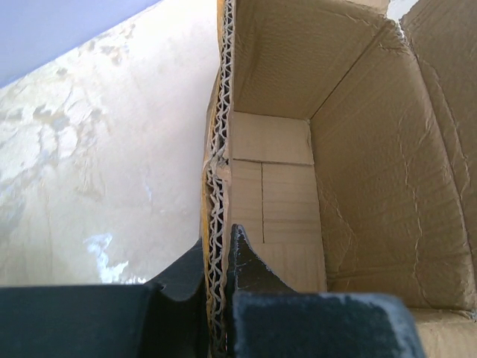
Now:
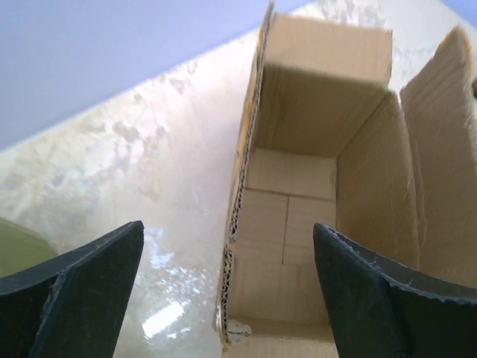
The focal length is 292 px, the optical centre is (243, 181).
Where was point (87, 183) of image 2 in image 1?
[6, 187]
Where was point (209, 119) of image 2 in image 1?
[155, 94]
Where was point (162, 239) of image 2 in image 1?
[111, 248]
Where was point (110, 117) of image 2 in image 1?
[28, 100]
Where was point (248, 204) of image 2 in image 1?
hidden
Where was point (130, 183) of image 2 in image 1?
[63, 183]
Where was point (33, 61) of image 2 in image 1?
out of view
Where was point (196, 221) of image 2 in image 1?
[151, 221]
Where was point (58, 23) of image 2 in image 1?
out of view
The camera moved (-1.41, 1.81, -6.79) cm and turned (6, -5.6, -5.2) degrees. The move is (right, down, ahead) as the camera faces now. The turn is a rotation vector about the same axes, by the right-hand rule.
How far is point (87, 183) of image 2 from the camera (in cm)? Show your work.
Same point in image 1: (6, 187)
Lens distortion: small
Corrected for the turn = (6, 187) rotated by (-6, 5.6, 5.2) degrees = (48, 197)
Shift in x = 48 - 87 = -39 px
Pixels from centre = 48 - 243 = -195 px
Depth = (focal length × move right - pixels from centre × move ahead) / shift = (292 × (-1.41) - (-195) × (-6.79)) / (-39) = (-411.72 - 1324.05) / (-39) = -1735.77 / (-39) = 44.5 cm
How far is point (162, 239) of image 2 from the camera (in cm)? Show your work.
Same point in image 1: (111, 248)
Lens distortion: small
Corrected for the turn = (111, 248) rotated by (-6, 5.6, 5.2) degrees = (134, 267)
Shift in x = 134 - 162 = -28 px
Pixels from centre = 134 - 243 = -109 px
Depth = (focal length × move right - pixels from centre × move ahead) / shift = (292 × (-1.41) - (-109) × (-6.79)) / (-28) = (-411.72 - 740.11) / (-28) = -1151.83 / (-28) = 41.1 cm
